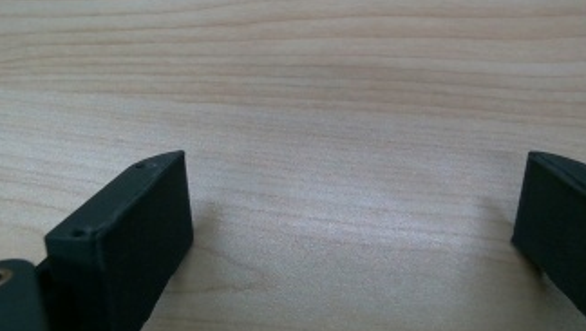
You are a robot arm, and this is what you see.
Q: What's the depth to point (x=181, y=179)?
A: approx. 86 mm
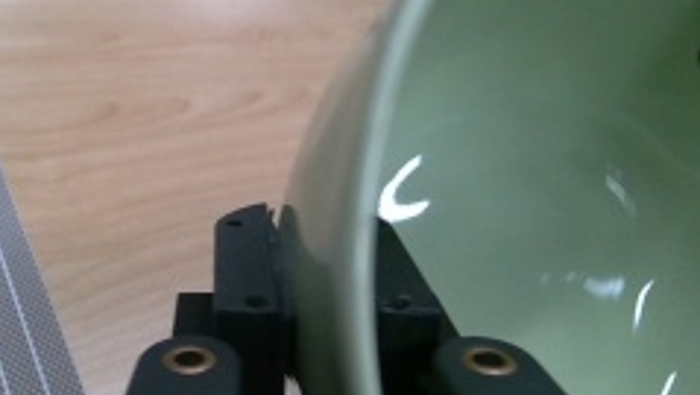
Q: What's the depth to point (x=221, y=118)?
A: approx. 354 mm
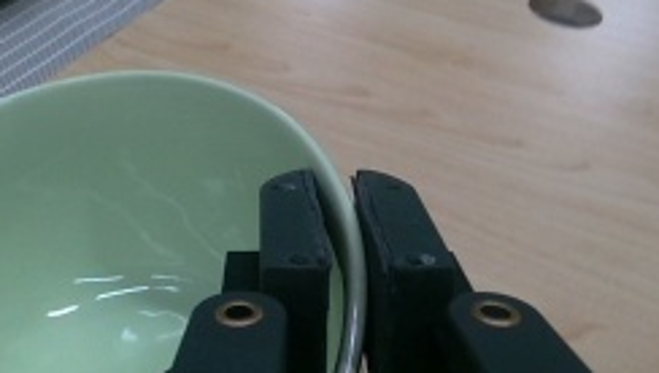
Q: What's the depth to point (x=103, y=117)?
A: approx. 159 mm
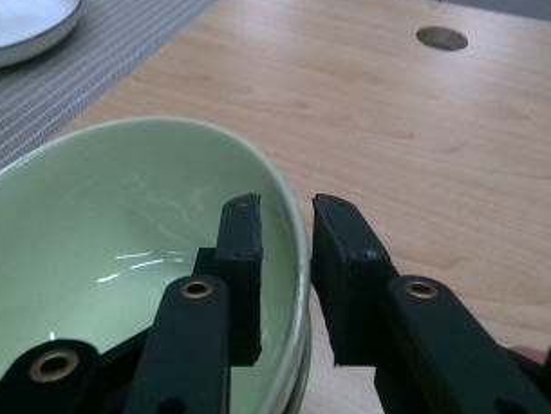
Q: What's the depth to point (x=510, y=255)?
A: approx. 237 mm
